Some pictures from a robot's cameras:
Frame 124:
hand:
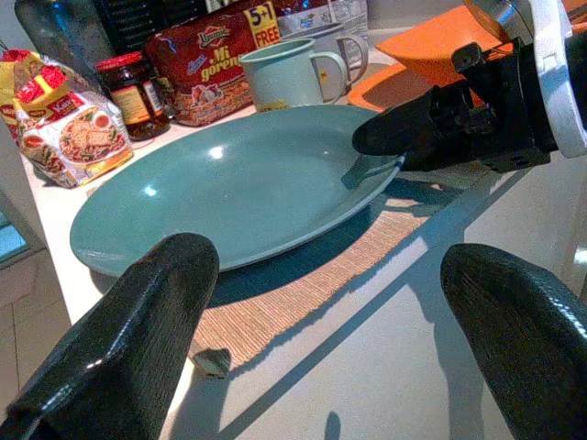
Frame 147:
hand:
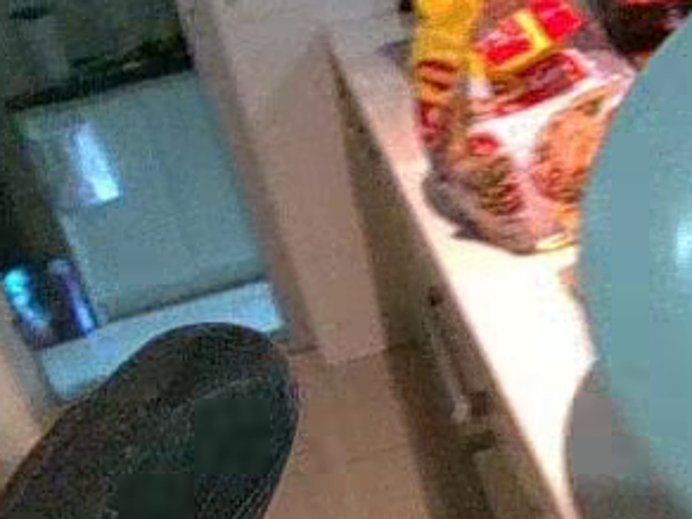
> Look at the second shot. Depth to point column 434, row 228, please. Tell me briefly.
From the lens, point column 434, row 228 is about 54.8cm away.
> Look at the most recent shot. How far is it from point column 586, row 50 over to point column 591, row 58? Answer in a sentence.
As the crow flies, point column 586, row 50 to point column 591, row 58 is 0.4cm.
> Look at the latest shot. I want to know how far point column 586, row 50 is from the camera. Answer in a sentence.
Along the camera's viewing axis, point column 586, row 50 is 47.9cm out.
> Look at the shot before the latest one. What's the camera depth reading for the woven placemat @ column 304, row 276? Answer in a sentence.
The camera sees the woven placemat @ column 304, row 276 at a depth of 20.1cm.
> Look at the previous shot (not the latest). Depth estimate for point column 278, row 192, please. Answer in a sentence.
The distance from the camera to point column 278, row 192 comes out to 27.9cm.
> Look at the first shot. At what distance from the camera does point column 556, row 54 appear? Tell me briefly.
Point column 556, row 54 appears at a camera distance of 15.4cm.
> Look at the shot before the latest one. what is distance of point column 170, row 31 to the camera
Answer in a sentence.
As far as I can tell, point column 170, row 31 is 44.7cm from the camera.
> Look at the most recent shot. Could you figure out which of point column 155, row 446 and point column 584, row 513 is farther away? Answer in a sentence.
Depth comparison of point column 155, row 446 and point column 584, row 513: the farther is point column 584, row 513.
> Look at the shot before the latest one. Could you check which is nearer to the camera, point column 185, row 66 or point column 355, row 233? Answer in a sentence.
Of the two, point column 185, row 66 and point column 355, row 233, the one nearest the camera is point column 355, row 233.
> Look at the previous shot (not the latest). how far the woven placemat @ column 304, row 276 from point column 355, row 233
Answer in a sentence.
Going straight from the woven placemat @ column 304, row 276 to point column 355, row 233 covers 4.4cm.
